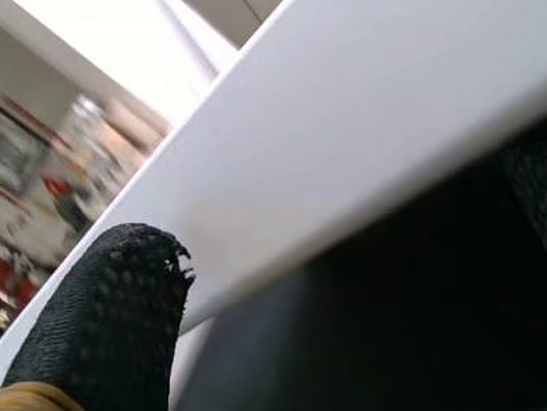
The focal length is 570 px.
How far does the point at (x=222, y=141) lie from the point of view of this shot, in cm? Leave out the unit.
9
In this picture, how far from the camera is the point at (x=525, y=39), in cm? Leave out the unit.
6
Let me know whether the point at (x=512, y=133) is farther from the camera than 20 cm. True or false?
False
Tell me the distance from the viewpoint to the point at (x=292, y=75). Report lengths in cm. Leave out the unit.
8
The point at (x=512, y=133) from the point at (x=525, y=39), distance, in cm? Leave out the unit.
1
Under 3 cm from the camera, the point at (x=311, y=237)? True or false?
False
